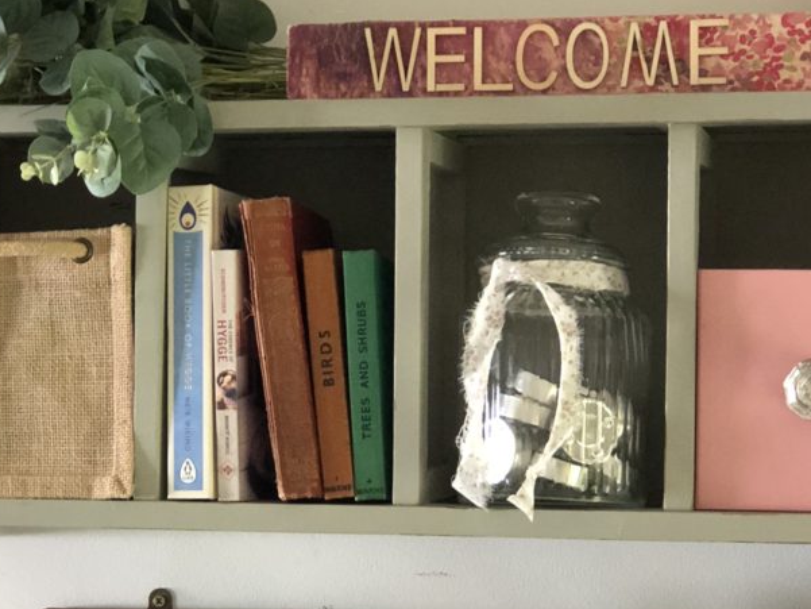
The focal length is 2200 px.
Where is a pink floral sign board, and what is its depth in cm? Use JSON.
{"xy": [557, 54], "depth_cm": 126.6}
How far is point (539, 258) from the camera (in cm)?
128.3
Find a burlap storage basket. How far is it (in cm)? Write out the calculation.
Location: (14, 366)
Endpoints: (8, 496), (22, 234)
Apparent span = sqrt((22 - 8)**2 + (496 - 234)**2) = 262 px
Real span ~ 15.9 cm
Depth = focal length * real span / apparent span = 2200 * 15.9 / 262 = 133.5 cm
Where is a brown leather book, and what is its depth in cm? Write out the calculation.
Location: (284, 335)
Endpoints: (275, 196), (297, 497)
Apparent span = sqrt((297 - 275)**2 + (497 - 196)**2) = 302 px
Real span ~ 17.8 cm
Depth = focal length * real span / apparent span = 2200 * 17.8 / 302 = 129.7 cm
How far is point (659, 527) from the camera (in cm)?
124.9
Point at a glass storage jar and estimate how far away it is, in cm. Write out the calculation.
Location: (572, 353)
Endpoints: (559, 192), (572, 502)
Apparent span = sqrt((572 - 559)**2 + (502 - 192)**2) = 310 px
Real span ~ 18.0 cm
Depth = focal length * real span / apparent span = 2200 * 18.0 / 310 = 127.7 cm
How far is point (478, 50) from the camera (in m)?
1.274
